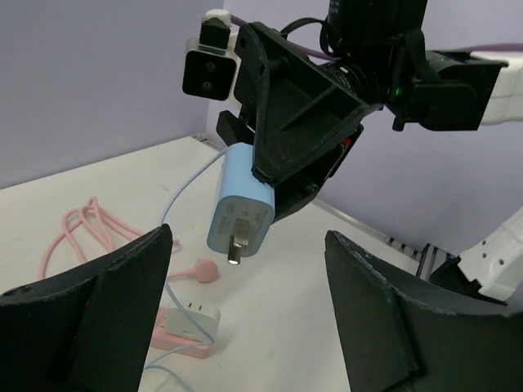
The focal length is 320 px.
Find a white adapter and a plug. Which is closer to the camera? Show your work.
White adapter: at (206, 314), depth ≈ 37.5 cm
Plug: at (243, 210), depth ≈ 14.4 cm
Compare the depths: 14.4 < 37.5
Answer: plug
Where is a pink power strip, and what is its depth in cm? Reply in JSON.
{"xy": [162, 340], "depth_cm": 40.2}
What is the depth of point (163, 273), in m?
0.139
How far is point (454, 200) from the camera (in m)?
0.694
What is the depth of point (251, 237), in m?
0.153
